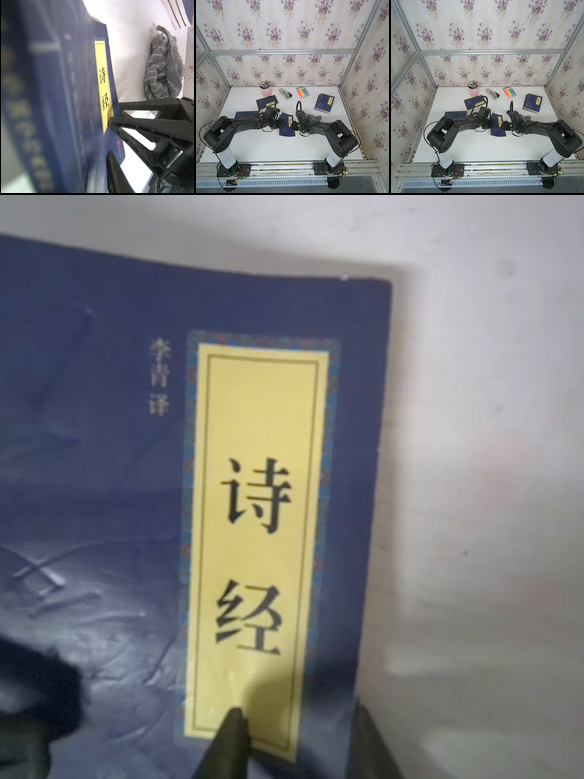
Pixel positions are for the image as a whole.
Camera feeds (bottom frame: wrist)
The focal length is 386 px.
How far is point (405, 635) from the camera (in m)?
0.085
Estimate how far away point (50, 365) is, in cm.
8.9
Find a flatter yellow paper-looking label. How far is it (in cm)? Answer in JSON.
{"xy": [254, 526], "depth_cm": 9.0}
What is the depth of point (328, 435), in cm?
8.5
